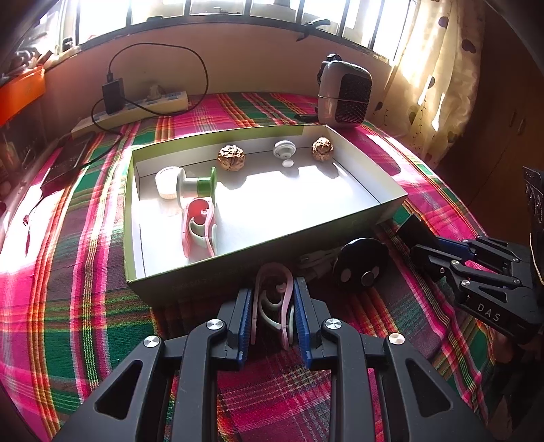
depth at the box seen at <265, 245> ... 4.5 in.
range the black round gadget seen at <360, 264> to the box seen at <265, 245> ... 2.7 in.
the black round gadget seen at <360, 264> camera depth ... 5.2 in.
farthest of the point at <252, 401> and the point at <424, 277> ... The point at <424, 277>.
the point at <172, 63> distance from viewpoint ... 12.5 in.
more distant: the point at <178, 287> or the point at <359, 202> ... The point at <359, 202>.
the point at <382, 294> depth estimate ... 5.6 in.
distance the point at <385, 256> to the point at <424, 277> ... 2.8 in.
